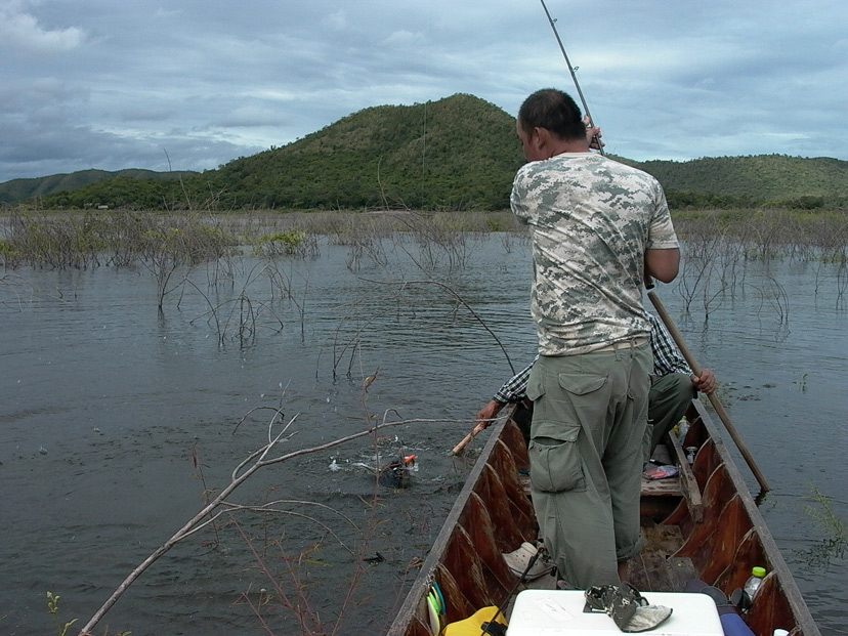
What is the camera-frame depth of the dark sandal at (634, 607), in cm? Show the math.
Opposite edges: (590, 588), (659, 626)
Real size across the line of sight ~ 24.2 cm
Apparent size = sqrt((659 - 590)**2 + (626 - 588)**2) = 79 px
Focal length ~ 830 px
Depth = focal length * real size / apparent size = 830 * 24.2 / 79 = 254.3 cm
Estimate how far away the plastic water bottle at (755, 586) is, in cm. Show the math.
Opposite edges: (765, 568), (748, 601)
Real size across the line of sight ~ 15.2 cm
Apparent size = sqrt((765 - 748)**2 + (601 - 568)**2) = 37 px
Depth = focal length * real size / apparent size = 830 * 15.2 / 37 = 341.0 cm
